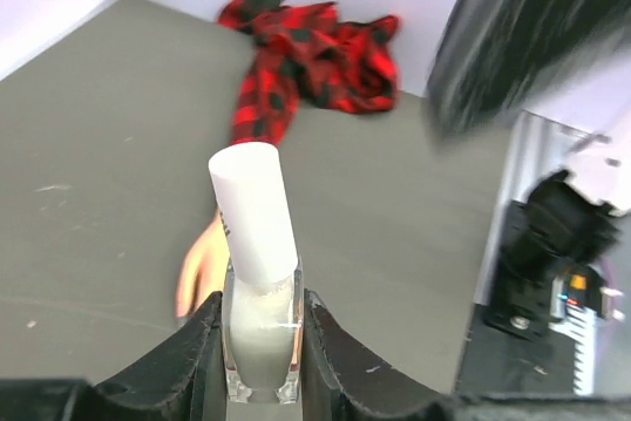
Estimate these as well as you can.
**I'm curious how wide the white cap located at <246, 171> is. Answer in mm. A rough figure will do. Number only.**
15

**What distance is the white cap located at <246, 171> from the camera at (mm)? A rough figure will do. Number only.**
94

